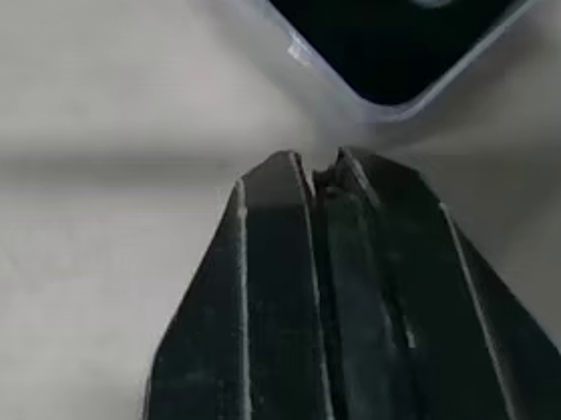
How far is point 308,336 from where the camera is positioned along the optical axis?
6.4 centimetres

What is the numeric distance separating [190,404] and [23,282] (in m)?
0.063

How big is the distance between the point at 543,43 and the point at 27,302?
87mm

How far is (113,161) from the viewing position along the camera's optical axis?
119mm

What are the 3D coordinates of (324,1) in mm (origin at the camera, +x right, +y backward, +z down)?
(6, -107, -29)

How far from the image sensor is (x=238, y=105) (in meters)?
0.121

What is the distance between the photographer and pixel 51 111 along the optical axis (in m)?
0.120

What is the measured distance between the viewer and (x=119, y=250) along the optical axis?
0.382 ft

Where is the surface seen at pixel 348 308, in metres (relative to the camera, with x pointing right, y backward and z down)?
(0.006, -0.067, 0.008)

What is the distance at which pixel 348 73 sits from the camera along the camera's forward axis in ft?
0.346

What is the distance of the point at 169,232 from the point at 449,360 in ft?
0.203

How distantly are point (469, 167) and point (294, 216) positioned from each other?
49 mm

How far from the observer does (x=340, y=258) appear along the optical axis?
0.072 m

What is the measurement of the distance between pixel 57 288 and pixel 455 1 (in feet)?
0.227

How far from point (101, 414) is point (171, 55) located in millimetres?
54

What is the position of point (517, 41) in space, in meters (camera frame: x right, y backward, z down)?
(0.037, -0.124, -0.027)

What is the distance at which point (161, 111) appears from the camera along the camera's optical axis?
121 millimetres

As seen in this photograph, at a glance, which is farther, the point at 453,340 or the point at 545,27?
the point at 545,27

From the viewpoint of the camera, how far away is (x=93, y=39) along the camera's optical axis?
4.83 inches
